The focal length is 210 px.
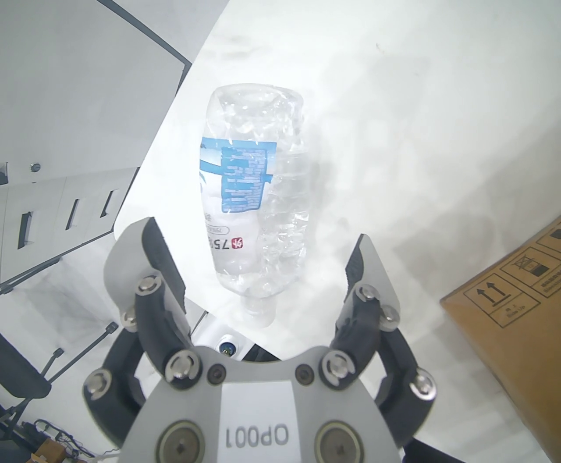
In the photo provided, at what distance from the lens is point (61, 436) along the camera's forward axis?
5.634 ft

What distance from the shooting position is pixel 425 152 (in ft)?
0.53

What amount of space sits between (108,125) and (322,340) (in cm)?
64.4

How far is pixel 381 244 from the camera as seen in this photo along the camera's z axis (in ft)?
0.62

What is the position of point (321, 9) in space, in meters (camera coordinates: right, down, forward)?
(0.039, -0.157, 0.139)

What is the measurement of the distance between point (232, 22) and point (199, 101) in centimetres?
6.2

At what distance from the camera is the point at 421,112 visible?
0.15 metres

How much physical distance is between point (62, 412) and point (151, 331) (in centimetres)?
296.5

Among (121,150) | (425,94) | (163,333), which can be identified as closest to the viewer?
(163,333)

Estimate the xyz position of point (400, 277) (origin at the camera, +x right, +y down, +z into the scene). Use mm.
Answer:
(128, 47, 197)

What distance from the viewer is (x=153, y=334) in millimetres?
65

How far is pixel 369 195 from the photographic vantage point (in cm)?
17.7

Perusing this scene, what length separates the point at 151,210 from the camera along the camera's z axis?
0.20m

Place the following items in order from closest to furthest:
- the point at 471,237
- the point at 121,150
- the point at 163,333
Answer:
the point at 163,333 → the point at 471,237 → the point at 121,150

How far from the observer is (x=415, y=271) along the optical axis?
0.633ft

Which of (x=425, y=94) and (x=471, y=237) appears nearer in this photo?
(x=425, y=94)

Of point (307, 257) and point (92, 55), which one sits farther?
point (92, 55)

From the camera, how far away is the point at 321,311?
8.60 inches

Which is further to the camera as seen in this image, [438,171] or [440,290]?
[440,290]

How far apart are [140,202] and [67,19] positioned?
385 mm

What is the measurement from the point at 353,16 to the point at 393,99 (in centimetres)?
6.6

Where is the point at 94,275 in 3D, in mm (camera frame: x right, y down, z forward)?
(-897, 245, 1054)

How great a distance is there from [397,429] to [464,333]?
6.48 inches
